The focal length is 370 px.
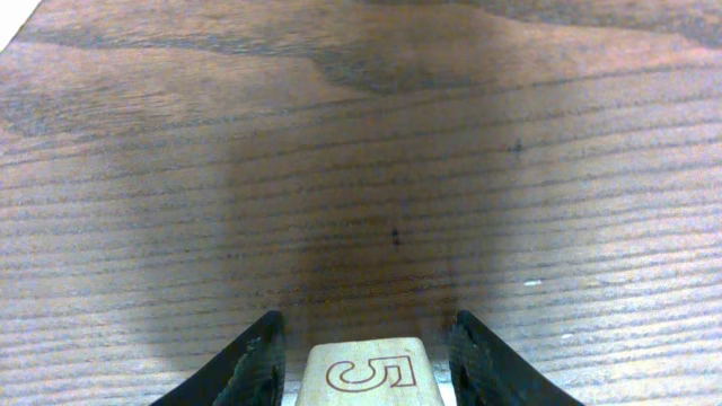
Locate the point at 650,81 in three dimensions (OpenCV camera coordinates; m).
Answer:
(0.072, -0.031, 0.092)

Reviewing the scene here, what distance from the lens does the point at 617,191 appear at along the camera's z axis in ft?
0.309

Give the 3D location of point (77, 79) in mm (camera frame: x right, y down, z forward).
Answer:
(-71, -31, 90)

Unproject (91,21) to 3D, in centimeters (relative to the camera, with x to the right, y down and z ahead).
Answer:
(-6.6, -4.4, 8.8)

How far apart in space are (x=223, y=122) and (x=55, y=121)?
0.042m

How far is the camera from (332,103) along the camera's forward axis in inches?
3.58

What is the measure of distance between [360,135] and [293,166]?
0.060 ft

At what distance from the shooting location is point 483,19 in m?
0.090

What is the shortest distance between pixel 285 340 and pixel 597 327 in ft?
0.273

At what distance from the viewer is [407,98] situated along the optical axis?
0.299ft

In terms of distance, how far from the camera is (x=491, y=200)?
0.094 metres

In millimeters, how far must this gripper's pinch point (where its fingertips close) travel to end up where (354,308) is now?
6

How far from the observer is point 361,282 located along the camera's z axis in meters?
0.095

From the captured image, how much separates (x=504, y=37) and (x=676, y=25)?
4.3 centimetres

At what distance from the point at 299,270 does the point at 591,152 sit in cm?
8.1

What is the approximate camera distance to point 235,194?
93mm

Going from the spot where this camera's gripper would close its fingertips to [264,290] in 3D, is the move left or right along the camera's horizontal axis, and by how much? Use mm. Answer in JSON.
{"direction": "left", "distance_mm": 25}

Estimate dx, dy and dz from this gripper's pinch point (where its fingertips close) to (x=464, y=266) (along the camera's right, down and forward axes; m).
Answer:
(0.027, -0.017, 0.000)

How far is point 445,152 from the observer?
0.304ft

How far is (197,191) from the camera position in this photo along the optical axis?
3.65 inches
